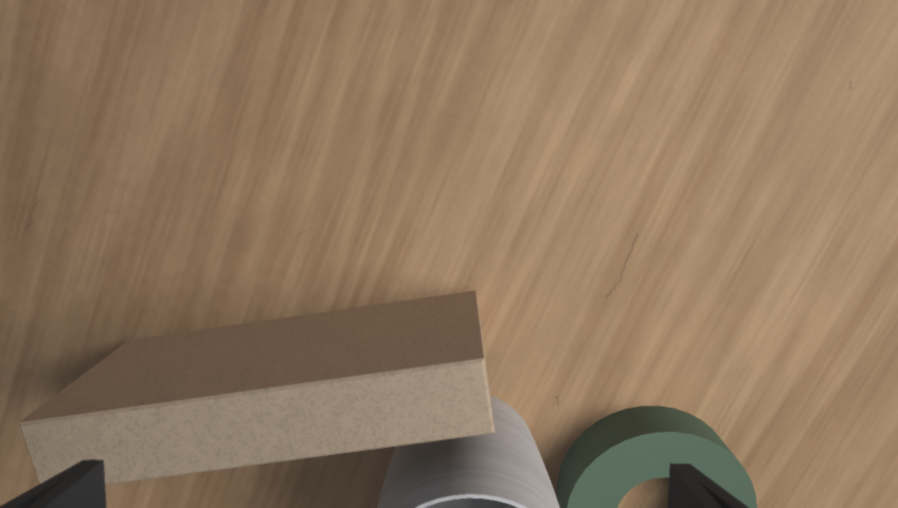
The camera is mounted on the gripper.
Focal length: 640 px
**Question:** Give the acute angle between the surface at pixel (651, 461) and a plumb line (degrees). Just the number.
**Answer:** 90

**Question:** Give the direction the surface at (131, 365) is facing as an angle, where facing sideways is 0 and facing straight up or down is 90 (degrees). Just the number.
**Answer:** 0

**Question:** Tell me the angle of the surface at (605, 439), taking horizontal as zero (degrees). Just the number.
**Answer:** 90

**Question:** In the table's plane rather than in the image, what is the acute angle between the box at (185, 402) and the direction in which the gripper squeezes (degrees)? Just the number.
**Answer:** 9

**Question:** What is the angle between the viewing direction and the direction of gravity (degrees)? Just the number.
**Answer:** 14

